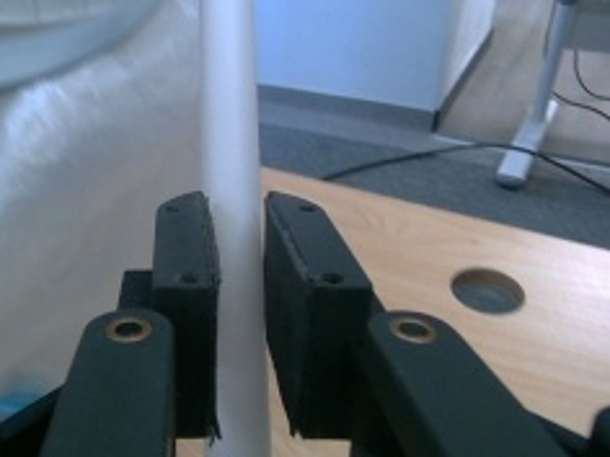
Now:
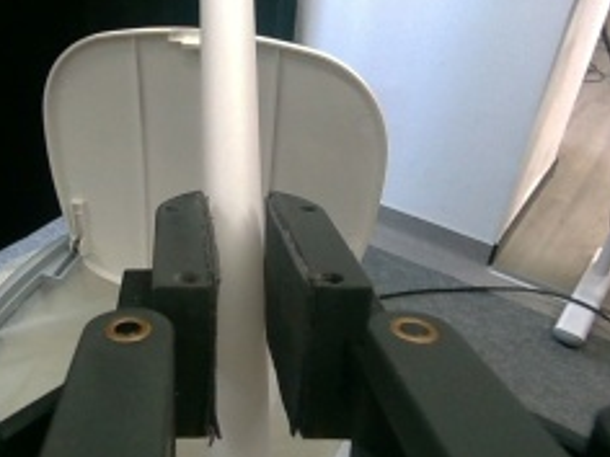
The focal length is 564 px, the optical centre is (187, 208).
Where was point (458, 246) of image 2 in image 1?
[402, 120]
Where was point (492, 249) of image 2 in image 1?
[434, 116]
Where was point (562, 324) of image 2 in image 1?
[503, 170]
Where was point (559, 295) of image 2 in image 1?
[500, 146]
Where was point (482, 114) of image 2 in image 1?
out of view
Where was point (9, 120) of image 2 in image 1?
out of view
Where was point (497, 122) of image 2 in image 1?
out of view
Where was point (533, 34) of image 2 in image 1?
out of view
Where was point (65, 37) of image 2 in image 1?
out of view
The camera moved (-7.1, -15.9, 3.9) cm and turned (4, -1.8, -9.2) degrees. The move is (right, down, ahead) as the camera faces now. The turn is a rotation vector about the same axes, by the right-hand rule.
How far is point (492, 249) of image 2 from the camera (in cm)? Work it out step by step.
Match in image 1: (434, 116)
Lens distortion: small
With the camera's turn undone = (434, 116) rotated by (-4, 1.8, 9.2) degrees = (462, 197)
Parallax in y = 197 − 249 = -52 px
Pixels from centre = 197 − 208 = -11 px
Depth = (focal length × move down − pixels from centre × move ahead) ÷ parallax = (564 × (-15.9) − (-11) × 3.9) ÷ (-52) = (-8967.6 − (-42.9)) ÷ (-52) = -8924.7 ÷ (-52) = 171.6 cm
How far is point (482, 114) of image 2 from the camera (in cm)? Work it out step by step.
Match in image 1: out of view, so can't triangulate
Depth by eye ≈ 156.2 cm
